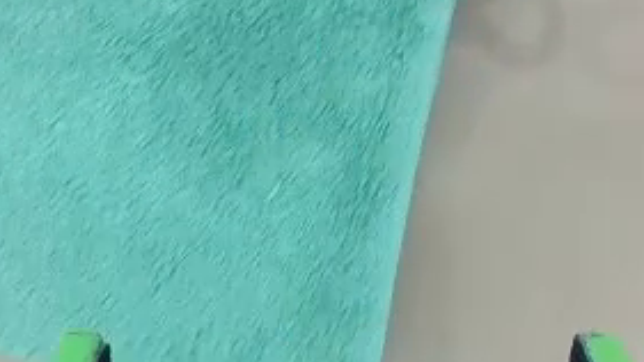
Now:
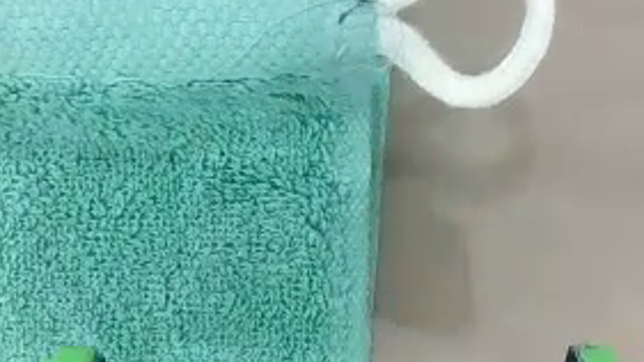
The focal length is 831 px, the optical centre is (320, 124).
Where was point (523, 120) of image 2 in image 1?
[556, 14]
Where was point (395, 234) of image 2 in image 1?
[453, 75]
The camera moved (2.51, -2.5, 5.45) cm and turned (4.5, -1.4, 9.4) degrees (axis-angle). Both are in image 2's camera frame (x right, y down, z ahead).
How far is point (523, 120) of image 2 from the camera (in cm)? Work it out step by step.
Match in image 1: (556, 14)
Lens distortion: too large to triangulate
Estimated depth ≈ 16.6 cm
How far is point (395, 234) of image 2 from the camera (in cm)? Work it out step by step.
Match in image 1: (453, 75)
Lens distortion: small
Corrected for the turn = (453, 75) rotated by (-4.5, 1.4, -9.4) degrees = (469, 117)
Parallax in y = 117 - 234 = -117 px
Pixels from centre = 117 - 124 = -7 px
Depth = (focal length · move down - pixels from centre · move ahead) / parallax = (831 · (-2.5) - (-7) · 5.45) / (-117) = (-2077.5 - (-38.15)) / (-117) = -2039.35 / (-117) = 17.4 cm
